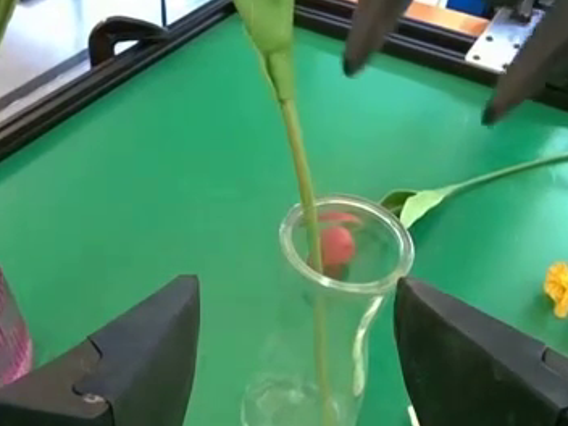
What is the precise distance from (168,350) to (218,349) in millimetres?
242

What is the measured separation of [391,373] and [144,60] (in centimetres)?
39.7

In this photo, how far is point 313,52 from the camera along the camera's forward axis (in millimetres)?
602

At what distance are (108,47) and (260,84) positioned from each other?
17.1 cm

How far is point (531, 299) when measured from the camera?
0.373 m

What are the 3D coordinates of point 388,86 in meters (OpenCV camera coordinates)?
(0.108, -0.134, 0.562)

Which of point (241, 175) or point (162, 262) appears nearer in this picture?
point (162, 262)

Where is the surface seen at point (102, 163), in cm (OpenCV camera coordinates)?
(-15.3, -4.1, 42.7)

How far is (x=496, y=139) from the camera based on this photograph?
0.511 m

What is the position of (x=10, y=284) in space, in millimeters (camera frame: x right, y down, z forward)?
(-183, 48, 333)

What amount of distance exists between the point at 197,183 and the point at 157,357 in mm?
351

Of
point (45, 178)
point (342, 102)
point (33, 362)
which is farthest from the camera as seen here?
point (342, 102)

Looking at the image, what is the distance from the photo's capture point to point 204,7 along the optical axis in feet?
2.031

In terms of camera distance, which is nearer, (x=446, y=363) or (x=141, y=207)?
(x=446, y=363)

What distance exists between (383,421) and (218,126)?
29.3 centimetres

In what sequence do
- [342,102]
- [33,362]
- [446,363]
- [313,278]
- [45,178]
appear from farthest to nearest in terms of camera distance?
1. [342,102]
2. [45,178]
3. [33,362]
4. [313,278]
5. [446,363]

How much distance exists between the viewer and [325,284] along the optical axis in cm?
17.4

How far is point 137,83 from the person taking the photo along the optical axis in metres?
0.520

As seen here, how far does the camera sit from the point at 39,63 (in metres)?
2.248

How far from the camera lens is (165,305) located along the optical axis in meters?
0.092

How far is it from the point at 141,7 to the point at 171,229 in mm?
2676

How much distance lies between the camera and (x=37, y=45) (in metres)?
2.361

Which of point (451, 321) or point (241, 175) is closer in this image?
point (451, 321)
